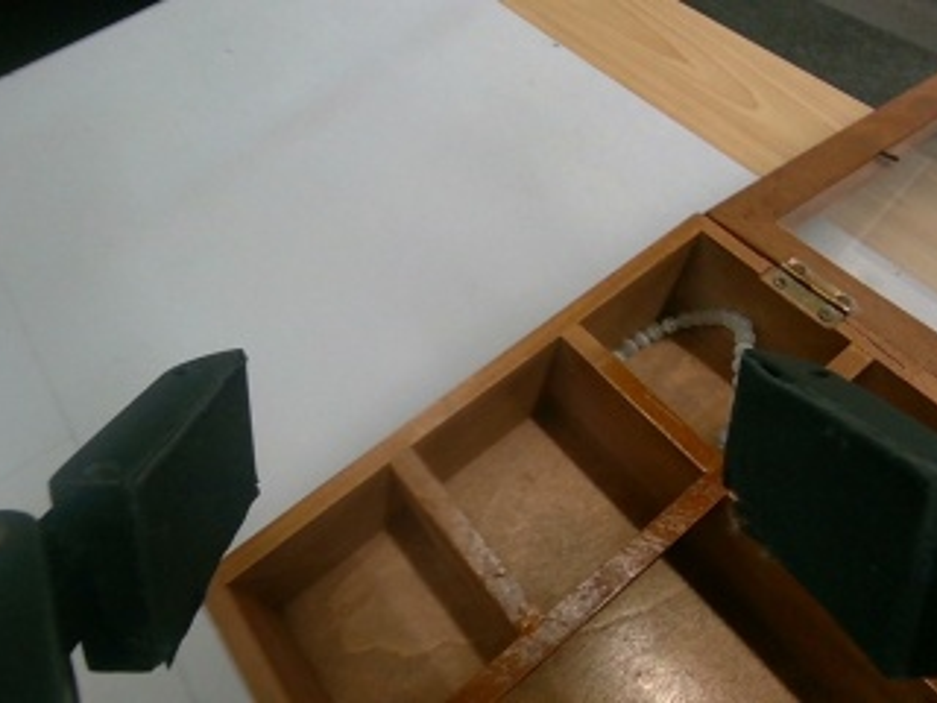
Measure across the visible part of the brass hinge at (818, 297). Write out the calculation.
Physical span ≈ 2.3 cm
Opposite edges: (780, 268), (845, 317)
Span in pixels = sqrt((845 - 780)^2 + (317 - 268)^2) = 81 px
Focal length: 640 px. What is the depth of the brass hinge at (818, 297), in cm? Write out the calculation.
Depth = focal length * physical span / span in pixels = 640 * 2.3 / 81 = 18.2 cm
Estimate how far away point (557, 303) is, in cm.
26.2
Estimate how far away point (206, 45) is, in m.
0.37
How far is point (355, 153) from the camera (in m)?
0.31
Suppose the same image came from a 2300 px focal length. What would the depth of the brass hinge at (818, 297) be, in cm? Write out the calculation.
Depth = focal length * physical span / span in pixels = 2300 * 2.3 / 81 = 65.3 cm
